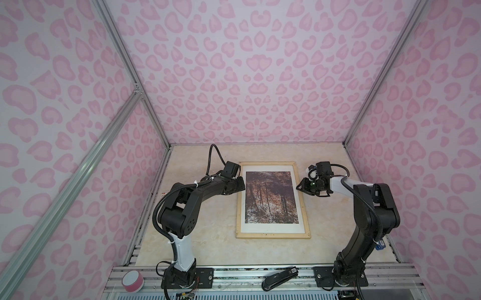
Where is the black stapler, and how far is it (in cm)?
(273, 280), 69.5 cm
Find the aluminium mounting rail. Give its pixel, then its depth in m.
(126, 281), 0.689 m
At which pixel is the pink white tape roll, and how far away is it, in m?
(133, 281), 0.691 m
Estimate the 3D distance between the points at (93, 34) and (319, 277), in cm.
126.2
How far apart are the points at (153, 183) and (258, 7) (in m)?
1.01
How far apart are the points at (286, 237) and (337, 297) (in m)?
0.27
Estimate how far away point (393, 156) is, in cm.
88.8
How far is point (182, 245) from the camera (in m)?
0.57
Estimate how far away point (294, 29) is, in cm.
79.0
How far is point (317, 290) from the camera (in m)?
0.72
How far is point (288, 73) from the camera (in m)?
0.93
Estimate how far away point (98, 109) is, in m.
0.72
